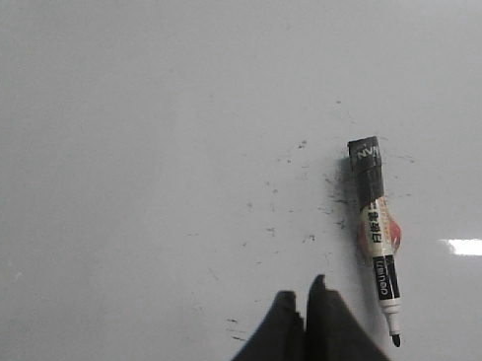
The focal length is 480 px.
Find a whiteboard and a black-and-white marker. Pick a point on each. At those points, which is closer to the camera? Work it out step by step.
Whiteboard: pixel (132, 138), depth ≈ 38.2 cm
Black-and-white marker: pixel (375, 229), depth ≈ 31.3 cm
Comparison: 31.3 < 38.2
Closer to the camera: black-and-white marker
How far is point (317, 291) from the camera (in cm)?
12.1
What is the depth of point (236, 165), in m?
0.372
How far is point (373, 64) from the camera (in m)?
0.375
